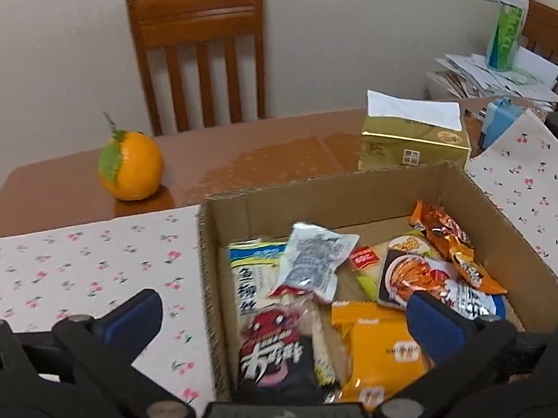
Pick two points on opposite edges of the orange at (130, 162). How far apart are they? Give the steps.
Real size ~ 8.1 cm
Edges: (125, 201), (135, 131)
Size in pixels = sqrt((135 - 125)**2 + (201 - 131)**2) = 71 px
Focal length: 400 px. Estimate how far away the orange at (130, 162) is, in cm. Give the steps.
Distance from the camera = focal length * real size / size in pixels = 400 * 8.1 / 71 = 45.6 cm
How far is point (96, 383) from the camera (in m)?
0.07
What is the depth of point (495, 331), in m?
0.09
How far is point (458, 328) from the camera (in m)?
0.10
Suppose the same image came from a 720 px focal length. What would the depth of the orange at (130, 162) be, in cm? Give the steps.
Distance from the camera = focal length * real size / size in pixels = 720 * 8.1 / 71 = 82.1 cm
